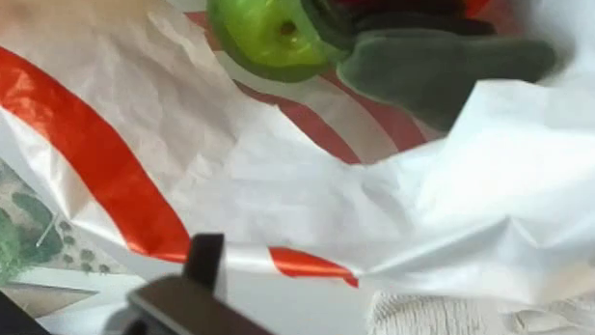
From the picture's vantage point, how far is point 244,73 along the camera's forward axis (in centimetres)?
34.6

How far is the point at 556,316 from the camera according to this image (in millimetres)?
476

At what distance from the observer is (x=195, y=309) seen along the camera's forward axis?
0.116m

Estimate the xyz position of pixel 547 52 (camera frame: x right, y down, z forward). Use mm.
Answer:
(95, -44, 271)

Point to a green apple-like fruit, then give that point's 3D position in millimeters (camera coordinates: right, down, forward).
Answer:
(267, 22), at (-14, -67, 329)

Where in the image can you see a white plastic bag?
(552, 184)

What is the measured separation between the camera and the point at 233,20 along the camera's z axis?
0.335 m

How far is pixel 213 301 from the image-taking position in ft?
0.388

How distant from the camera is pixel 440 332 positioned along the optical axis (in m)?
0.549

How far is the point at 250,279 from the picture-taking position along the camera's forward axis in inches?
23.90

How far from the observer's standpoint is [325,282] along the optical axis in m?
0.585

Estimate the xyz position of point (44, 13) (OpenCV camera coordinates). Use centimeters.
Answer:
(-10.4, -6.3, 28.8)
